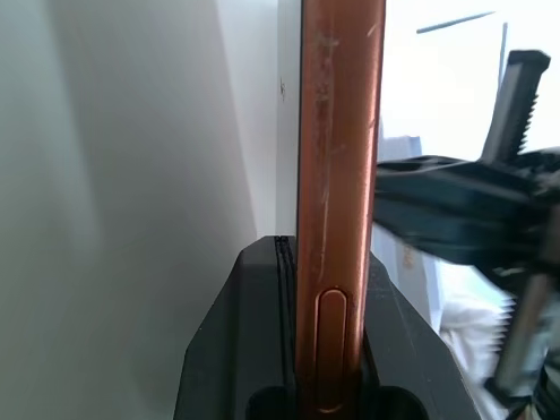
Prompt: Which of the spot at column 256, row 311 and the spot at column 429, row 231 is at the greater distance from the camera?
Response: the spot at column 429, row 231

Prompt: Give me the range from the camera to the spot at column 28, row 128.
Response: 8.3 cm

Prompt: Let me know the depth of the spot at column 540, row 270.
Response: 13.8 cm

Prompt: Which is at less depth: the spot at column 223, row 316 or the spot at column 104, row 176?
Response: the spot at column 223, row 316

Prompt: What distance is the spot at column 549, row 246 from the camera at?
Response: 13.5 cm

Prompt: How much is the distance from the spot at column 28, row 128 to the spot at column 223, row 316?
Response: 5.3 cm

